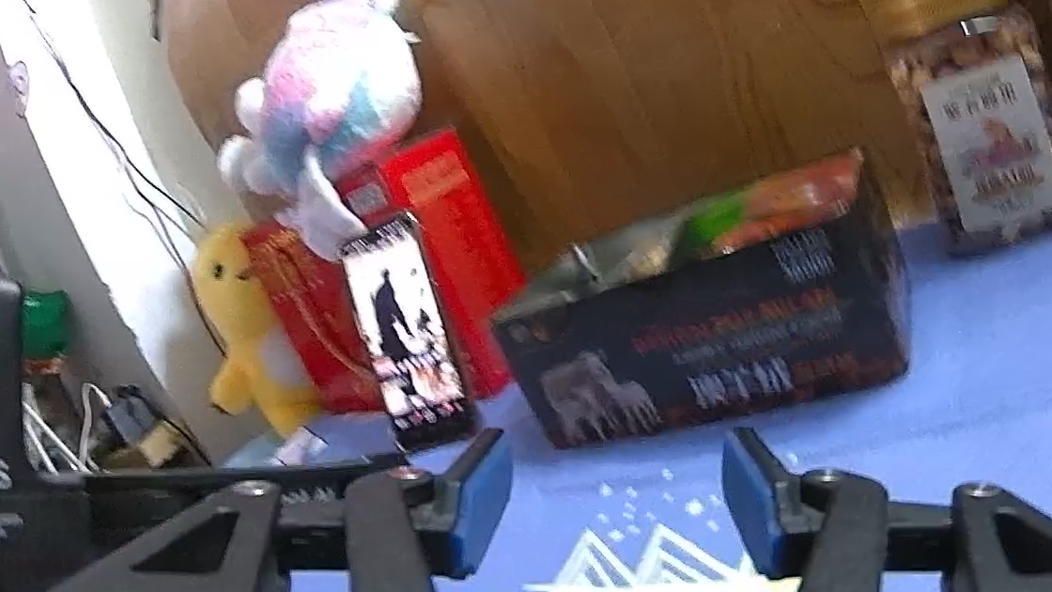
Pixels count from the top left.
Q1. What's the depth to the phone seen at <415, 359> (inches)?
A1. around 18.3 inches

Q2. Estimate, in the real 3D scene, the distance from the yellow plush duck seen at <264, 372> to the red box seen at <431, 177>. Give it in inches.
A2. around 10.9 inches

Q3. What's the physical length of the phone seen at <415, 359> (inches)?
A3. around 6.2 inches

